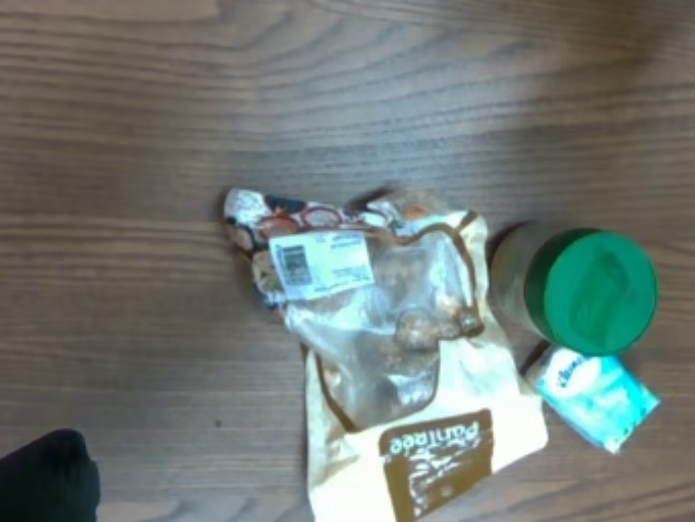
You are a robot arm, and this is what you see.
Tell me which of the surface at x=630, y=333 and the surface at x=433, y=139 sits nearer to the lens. the surface at x=630, y=333
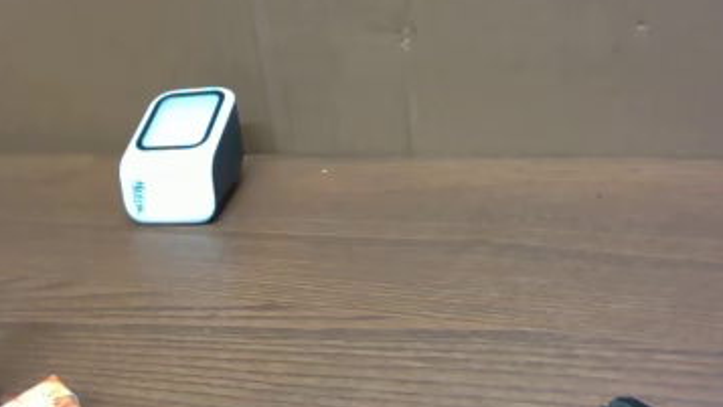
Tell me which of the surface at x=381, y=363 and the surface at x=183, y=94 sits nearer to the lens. the surface at x=381, y=363
